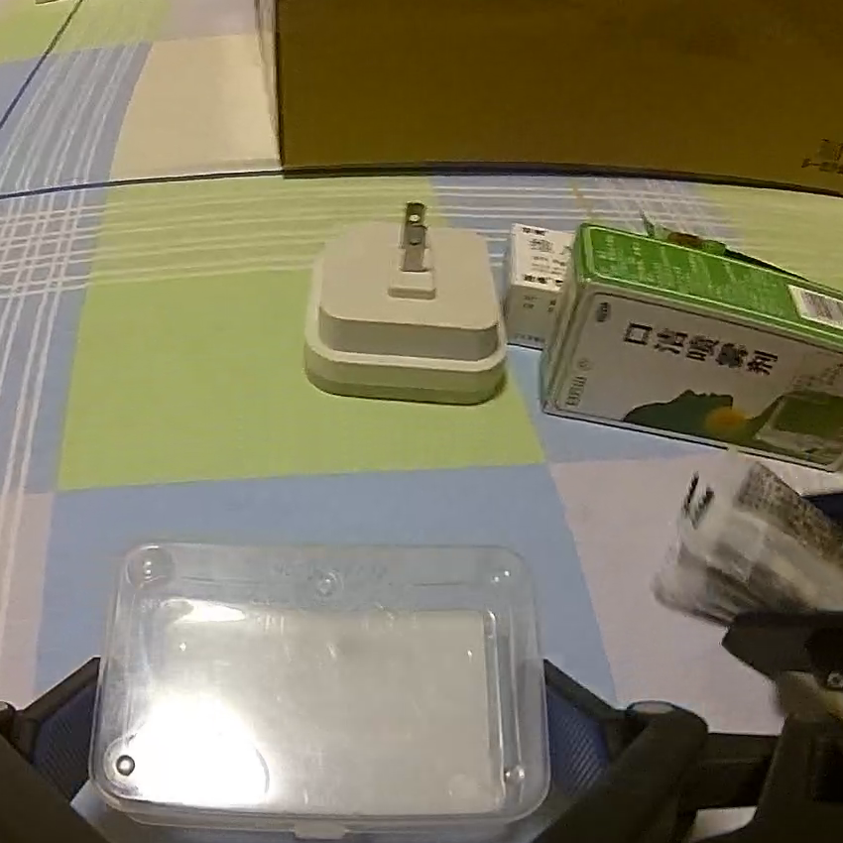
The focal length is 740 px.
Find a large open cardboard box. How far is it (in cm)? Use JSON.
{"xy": [569, 49], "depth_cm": 25.9}
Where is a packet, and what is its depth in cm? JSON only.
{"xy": [768, 543], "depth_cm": 16.5}
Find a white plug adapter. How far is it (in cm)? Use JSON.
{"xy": [405, 325], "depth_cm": 21.2}
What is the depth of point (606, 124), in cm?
29.3
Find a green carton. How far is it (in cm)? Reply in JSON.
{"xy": [708, 355], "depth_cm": 19.3}
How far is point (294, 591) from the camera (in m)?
0.14
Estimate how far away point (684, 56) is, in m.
0.26
